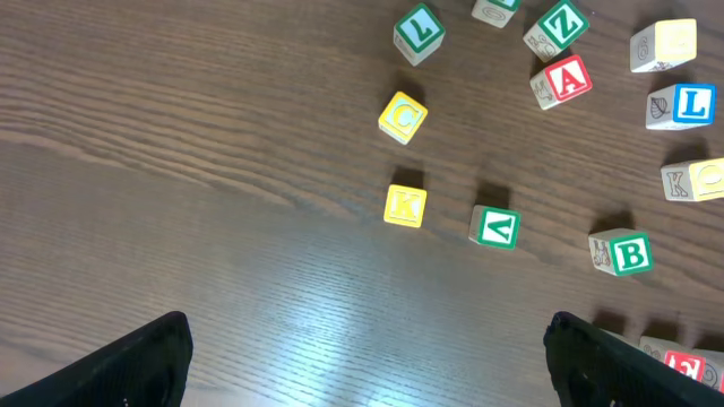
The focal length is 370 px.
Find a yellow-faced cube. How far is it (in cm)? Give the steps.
Position in the image: (403, 117)
Opposite edges: (390, 134), (413, 101)
Size in pixels = √((413 - 390)² + (134 - 101)²) = 40 px
Actual size ≈ 3.2 cm
Depth = focal length · actual size / size in pixels = 370 · 3.2 / 40 = 29.6 cm
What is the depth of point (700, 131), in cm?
30.9
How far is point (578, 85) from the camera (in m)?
0.284
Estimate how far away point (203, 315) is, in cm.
33.7
